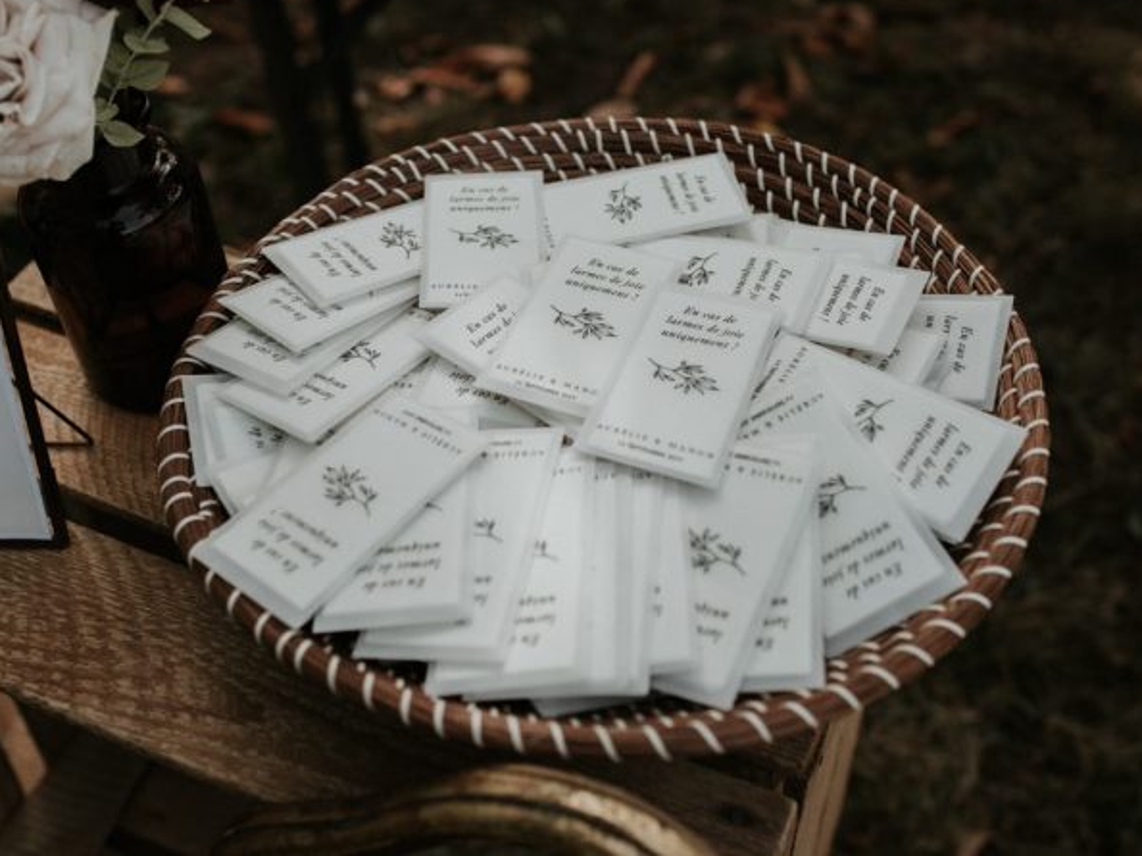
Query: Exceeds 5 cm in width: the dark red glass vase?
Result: yes
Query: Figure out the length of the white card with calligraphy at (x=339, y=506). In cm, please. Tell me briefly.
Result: Looks like 11.4 cm.
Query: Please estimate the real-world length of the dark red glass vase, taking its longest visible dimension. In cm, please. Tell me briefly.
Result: Around 14.0 cm long.
